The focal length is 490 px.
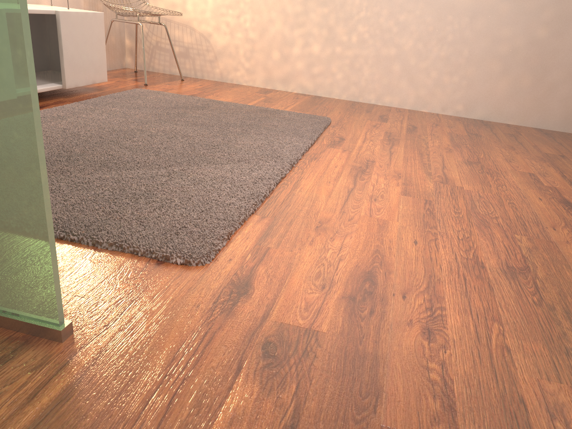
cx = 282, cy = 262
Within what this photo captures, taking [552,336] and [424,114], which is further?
[424,114]

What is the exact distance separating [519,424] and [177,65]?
3622mm

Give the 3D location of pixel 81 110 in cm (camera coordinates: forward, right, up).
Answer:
(246, -100, 76)

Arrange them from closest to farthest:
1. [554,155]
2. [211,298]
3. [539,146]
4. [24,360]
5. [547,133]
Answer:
1. [24,360]
2. [211,298]
3. [554,155]
4. [539,146]
5. [547,133]

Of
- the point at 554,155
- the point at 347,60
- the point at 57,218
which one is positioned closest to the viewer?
the point at 57,218

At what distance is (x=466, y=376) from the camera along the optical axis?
3.03 ft

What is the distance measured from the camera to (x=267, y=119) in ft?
8.95

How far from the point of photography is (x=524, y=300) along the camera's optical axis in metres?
1.21

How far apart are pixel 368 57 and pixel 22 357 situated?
3.43 m

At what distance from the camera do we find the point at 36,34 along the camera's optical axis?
2.96 m

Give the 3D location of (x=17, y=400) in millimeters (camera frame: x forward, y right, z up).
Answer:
(758, -407, -212)

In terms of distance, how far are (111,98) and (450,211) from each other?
2029mm

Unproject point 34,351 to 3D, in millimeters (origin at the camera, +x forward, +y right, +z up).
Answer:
(861, -432, -156)

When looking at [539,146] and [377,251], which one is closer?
[377,251]

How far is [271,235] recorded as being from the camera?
4.60ft

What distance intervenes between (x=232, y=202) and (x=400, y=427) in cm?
94

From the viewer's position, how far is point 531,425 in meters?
0.83

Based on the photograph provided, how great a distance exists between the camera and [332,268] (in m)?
1.26

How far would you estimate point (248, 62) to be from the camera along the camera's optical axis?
152 inches

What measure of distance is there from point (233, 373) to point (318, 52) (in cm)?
337

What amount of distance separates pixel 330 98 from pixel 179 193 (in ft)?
8.46

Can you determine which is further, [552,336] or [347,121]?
[347,121]

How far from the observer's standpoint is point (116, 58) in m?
3.94
